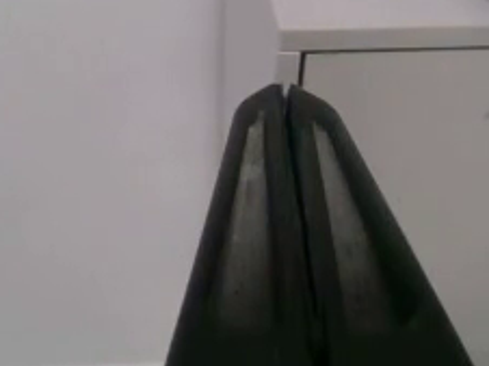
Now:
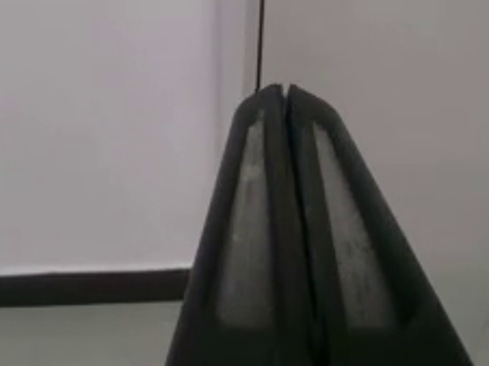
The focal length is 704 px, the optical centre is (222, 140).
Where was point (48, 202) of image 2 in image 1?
[22, 308]
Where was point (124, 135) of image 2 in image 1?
[109, 240]
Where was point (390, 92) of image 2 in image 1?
[452, 287]
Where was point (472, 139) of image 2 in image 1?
out of view
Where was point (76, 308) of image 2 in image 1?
out of view
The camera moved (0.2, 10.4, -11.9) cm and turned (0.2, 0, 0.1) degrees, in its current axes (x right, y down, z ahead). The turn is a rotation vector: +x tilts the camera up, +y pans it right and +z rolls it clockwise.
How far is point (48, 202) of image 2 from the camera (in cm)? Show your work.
Same point in image 1: (22, 308)
Lens distortion: small
Without the rotation = (22, 308) rotated by (-0.2, 0, -0.1) degrees = (22, 311)
Disparity in y = 311 - 202 = 109 px
Pixels from centre = 311 - 140 = 171 px
Depth = (focal length · move down - pixels from centre · move ahead) / disparity = (704 · 10.4 - 171 · (-11.9)) / 109 = (7321.6 - (-2034.9)) / 109 = 9356.5 / 109 = 85.8 cm
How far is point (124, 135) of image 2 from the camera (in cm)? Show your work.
Same point in image 1: (109, 240)
Lens distortion: small
Without the rotation = (109, 240) rotated by (-0.2, 0, -0.1) degrees = (109, 243)
Disparity in y = 243 - 135 = 108 px
Pixels from centre = 243 - 140 = 103 px
Depth = (focal length · move down - pixels from centre · move ahead) / disparity = (704 · 10.4 - 103 · (-11.9)) / 108 = (7321.6 - (-1225.7)) / 108 = 8547.3 / 108 = 79.1 cm
